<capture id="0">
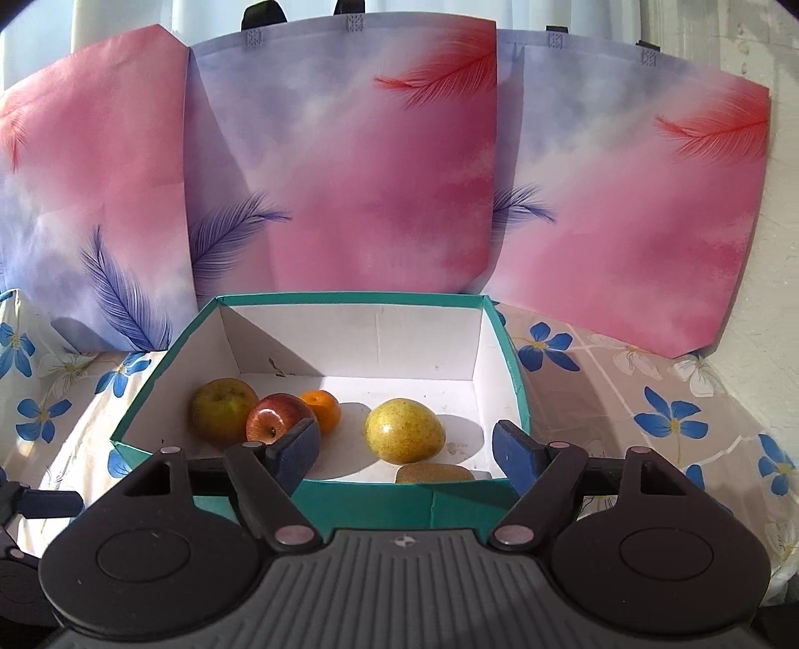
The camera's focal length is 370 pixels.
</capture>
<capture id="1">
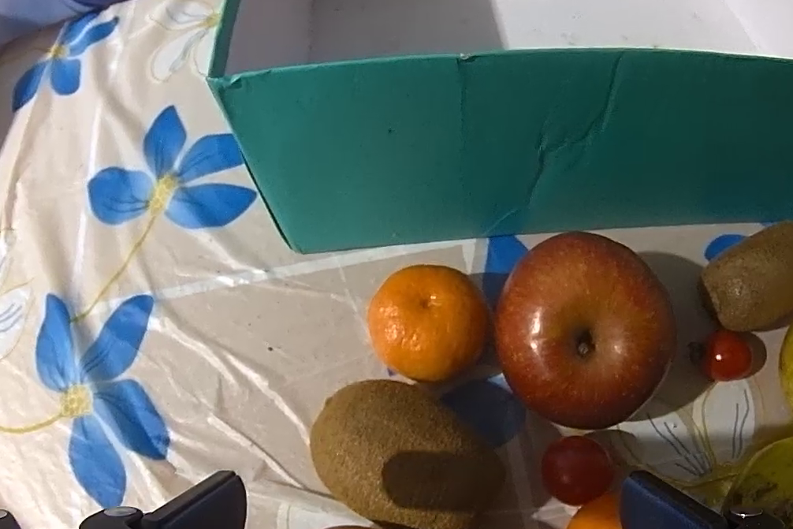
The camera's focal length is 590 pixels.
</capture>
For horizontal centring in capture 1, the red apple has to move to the left.
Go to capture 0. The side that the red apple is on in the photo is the left.
